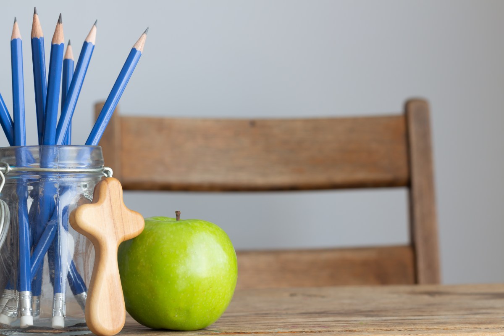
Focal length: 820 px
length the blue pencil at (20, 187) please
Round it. 18 centimetres
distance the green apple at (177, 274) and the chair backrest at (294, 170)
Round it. 60 centimetres
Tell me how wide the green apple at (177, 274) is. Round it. 7 centimetres
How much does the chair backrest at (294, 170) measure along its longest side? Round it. 45 centimetres
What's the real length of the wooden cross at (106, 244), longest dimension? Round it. 9 centimetres
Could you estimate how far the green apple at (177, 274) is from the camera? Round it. 51 centimetres
